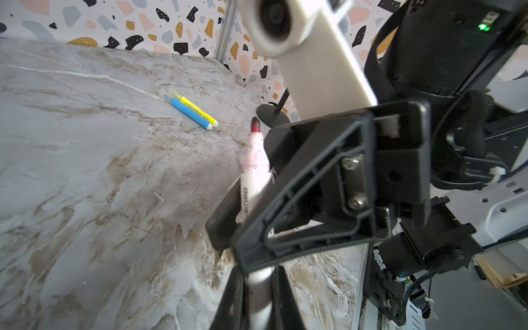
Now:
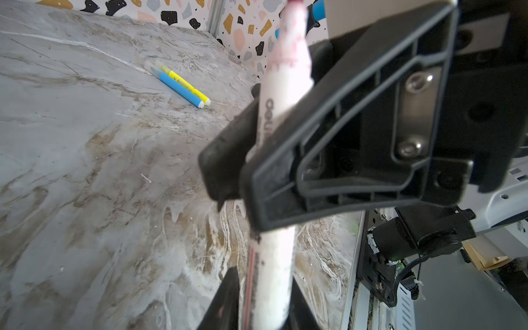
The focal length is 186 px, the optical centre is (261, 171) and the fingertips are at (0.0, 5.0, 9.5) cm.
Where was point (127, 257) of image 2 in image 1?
[141, 272]
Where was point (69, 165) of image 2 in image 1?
[92, 187]
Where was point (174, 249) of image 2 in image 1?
[184, 264]
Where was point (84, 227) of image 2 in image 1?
[104, 244]
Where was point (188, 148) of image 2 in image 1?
[197, 167]
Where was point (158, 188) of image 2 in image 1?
[170, 206]
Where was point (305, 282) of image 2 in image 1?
[311, 298]
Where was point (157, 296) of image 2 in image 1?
[169, 310]
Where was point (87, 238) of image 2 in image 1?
[106, 253]
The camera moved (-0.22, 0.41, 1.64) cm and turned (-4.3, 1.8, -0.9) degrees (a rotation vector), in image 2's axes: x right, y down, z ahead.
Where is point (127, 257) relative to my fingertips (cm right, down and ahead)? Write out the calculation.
Same point in image 1: (141, 272)
Lens distortion: small
Corrected for the turn = (141, 272) rotated by (4.3, -1.8, 0.9) degrees = (136, 255)
Shift in x = 136 − 127 = 9 px, too small to triangulate
Depth by eye ≈ 18.3 cm
Right of the camera ≈ -13.2 cm
Down from the camera ≈ 7.9 cm
Offset = (right, down, depth) − fingertips = (-13.2, 7.9, 18.3) − (0.0, 5.0, 9.5) = (-13.2, 2.9, 8.8) cm
Is that point where the fingertips would close? no
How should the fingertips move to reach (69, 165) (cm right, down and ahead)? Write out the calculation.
Same point in image 1: (92, 187)
Lens distortion: small
Corrected for the turn = (92, 187) rotated by (4.3, -1.8, 0.9) degrees = (81, 170)
Shift in x = 81 − 69 = 12 px
Pixels from centre = 81 − 261 = -180 px
Depth = (focal length × move right − pixels from centre × move ahead) / shift = (186 × (-0.22) − (-180) × 1.64) / 12 = (-40.92 − (-295.2)) / 12 = 254.28 / 12 = 21.2 cm
Right of the camera = (x − centre x) × depth / focal length = (69 − 261) × 21.2 / 186 = -21.9 cm
Down from the camera = (y − centre y) × depth / focal length = (165 − 171) × 21.2 / 186 = -0.7 cm
Offset = (right, down, depth) − fingertips = (-21.9, -0.7, 21.2) − (0.0, 5.0, 9.5) = (-21.9, -5.7, 11.7) cm
Is that point where the fingertips would close? no
